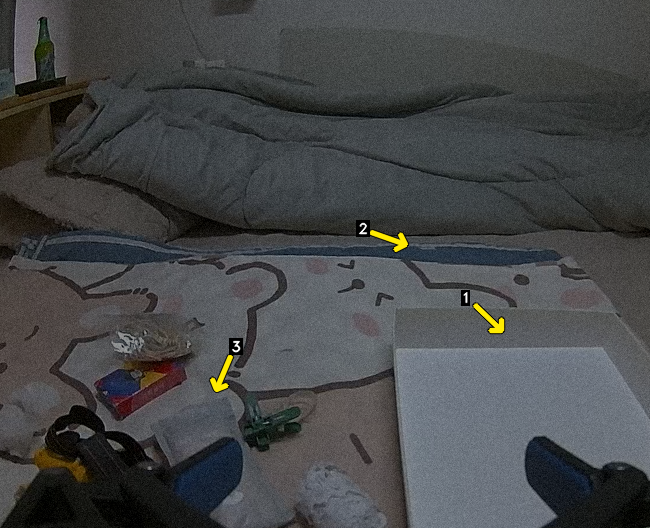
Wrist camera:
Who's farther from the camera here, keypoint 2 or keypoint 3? Farther: keypoint 2
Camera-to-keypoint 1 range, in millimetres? Approximately 449 mm.
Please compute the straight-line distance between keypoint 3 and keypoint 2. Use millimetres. My estimate is 427 mm.
